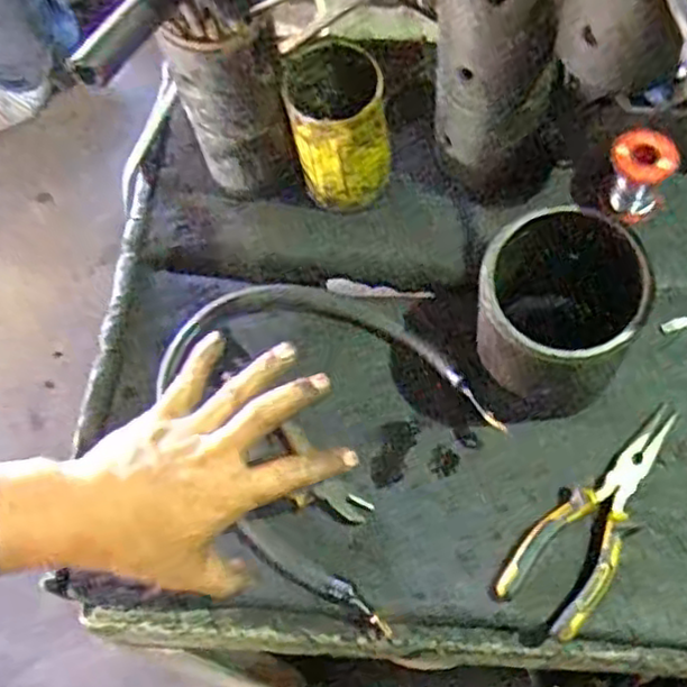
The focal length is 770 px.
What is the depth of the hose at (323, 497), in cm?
59.7
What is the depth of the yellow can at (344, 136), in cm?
62.6
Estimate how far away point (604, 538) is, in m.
0.563
